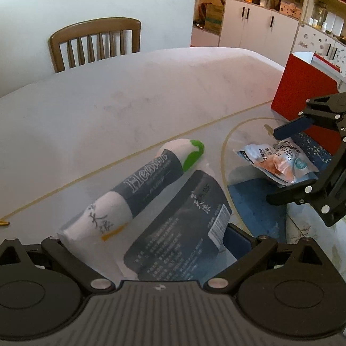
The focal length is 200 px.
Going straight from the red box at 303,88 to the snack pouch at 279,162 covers 16 cm.
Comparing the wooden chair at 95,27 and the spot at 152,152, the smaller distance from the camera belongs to the spot at 152,152.
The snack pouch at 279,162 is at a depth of 20 cm.
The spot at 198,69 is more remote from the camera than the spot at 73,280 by 32 cm.
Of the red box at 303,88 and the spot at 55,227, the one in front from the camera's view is the spot at 55,227.
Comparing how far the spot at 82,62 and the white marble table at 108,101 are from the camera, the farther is the spot at 82,62.
